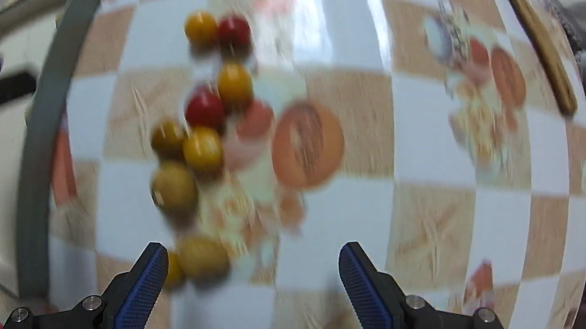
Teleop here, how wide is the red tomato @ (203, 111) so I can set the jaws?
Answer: Roughly 21 mm
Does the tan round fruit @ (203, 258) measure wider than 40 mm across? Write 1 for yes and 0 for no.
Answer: 0
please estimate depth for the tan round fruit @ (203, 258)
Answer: Roughly 138 mm
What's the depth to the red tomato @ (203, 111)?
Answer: Roughly 146 mm
